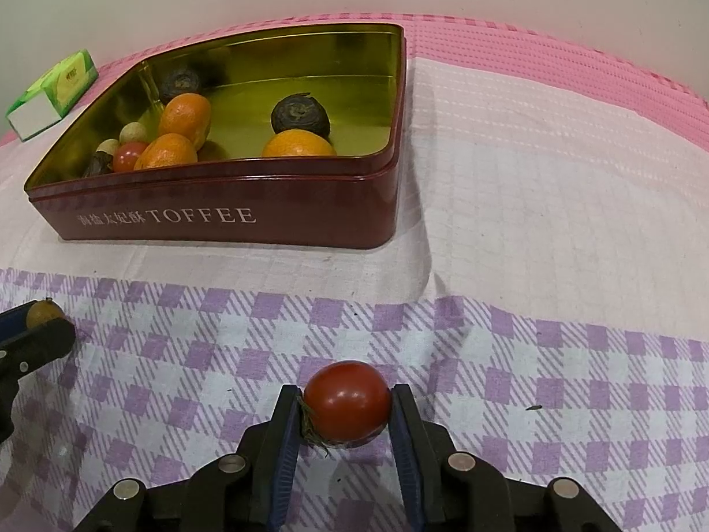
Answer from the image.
In this image, is the tomato narrower than 0.07 meters? Write 1 for yes and 0 for no. 1
How far is the tomato from me, looking through this camera? 0.107 meters.
